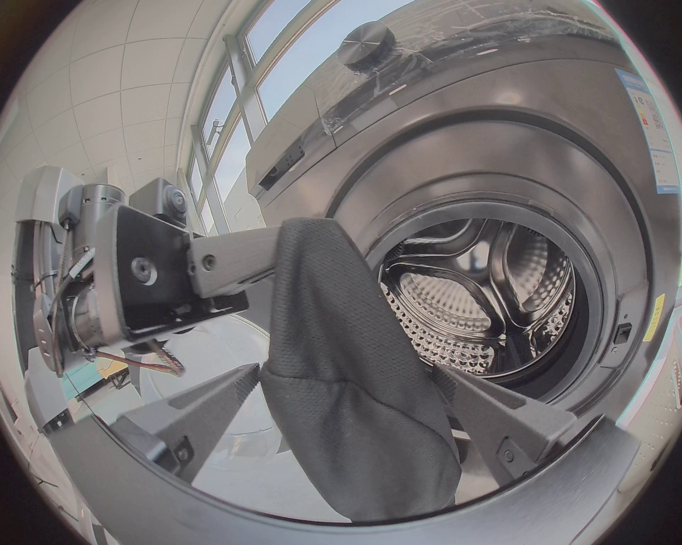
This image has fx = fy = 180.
<question>Of the surface at (490, 158) and the surface at (259, 151), which is a longer way from the camera?</question>
<answer>The surface at (259, 151)</answer>
<question>From the camera, how far is the surface at (210, 201), in centimetres?</question>
<answer>217.8 centimeters</answer>
<question>Relative to the camera, is the surface at (378, 206) nearer than the surface at (445, 187)?</question>
<answer>Nope</answer>
<question>What's the camera depth reading for the surface at (420, 266), in centimetres?</question>
<answer>48.3 centimeters</answer>
<question>How far does the surface at (356, 184) lie from the point of view of this shot, in centimetres?</question>
<answer>19.4 centimeters</answer>
